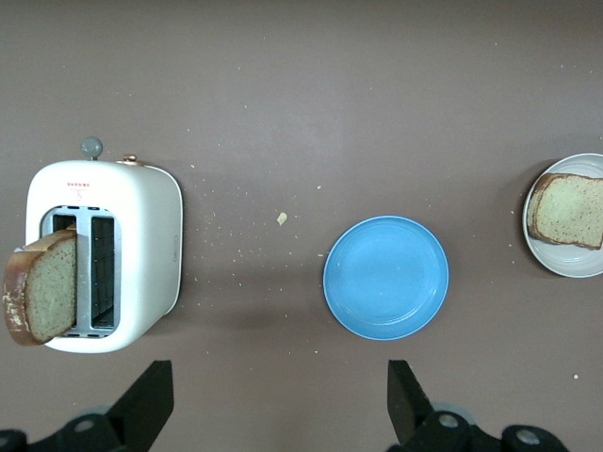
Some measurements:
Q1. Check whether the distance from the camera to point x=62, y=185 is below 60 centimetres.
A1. yes

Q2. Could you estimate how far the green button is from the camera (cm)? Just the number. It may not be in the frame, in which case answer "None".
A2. None

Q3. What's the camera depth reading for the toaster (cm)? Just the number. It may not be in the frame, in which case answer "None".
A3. 41.5

